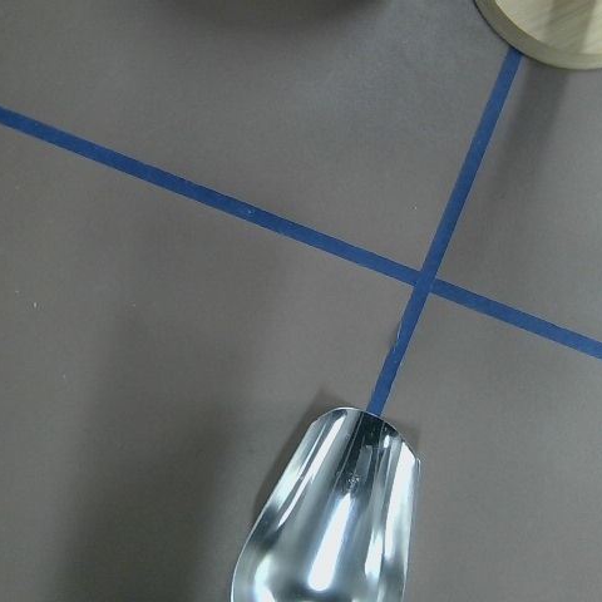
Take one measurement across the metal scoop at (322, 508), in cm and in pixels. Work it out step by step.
Real size: about 8.8 cm
Opposite edges: (267, 501), (412, 520)
Apparent size = sqrt((412 - 267)^2 + (520 - 501)^2) = 146 px
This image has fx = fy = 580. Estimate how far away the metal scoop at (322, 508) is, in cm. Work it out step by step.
Distance from the camera = focal length * real size / apparent size = 580 * 8.8 / 146 = 35.0 cm
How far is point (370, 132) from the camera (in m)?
0.364
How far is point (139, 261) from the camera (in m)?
0.359
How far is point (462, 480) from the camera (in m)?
0.366
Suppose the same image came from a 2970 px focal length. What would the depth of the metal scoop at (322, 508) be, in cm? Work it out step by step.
Distance from the camera = focal length * real size / apparent size = 2970 * 8.8 / 146 = 179.0 cm
